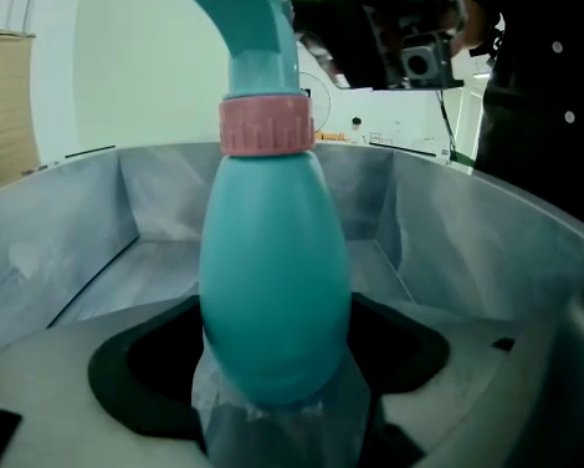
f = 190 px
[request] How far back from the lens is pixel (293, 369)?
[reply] About 75 millimeters
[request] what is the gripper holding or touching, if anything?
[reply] a teal bottle
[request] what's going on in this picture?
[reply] a teal bottle with a pink collar is between two black gripper fingers above a grey bin, with a white-walled room behind it.
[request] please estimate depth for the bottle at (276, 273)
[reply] About 59 millimeters
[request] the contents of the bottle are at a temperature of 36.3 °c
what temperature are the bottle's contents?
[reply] 36.3 °c
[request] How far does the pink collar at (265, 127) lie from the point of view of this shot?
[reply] About 48 millimeters
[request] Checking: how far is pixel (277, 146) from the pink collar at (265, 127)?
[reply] About 7 millimeters
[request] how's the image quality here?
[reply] it's a bit soft and blurry, with a bright, washed-out background.
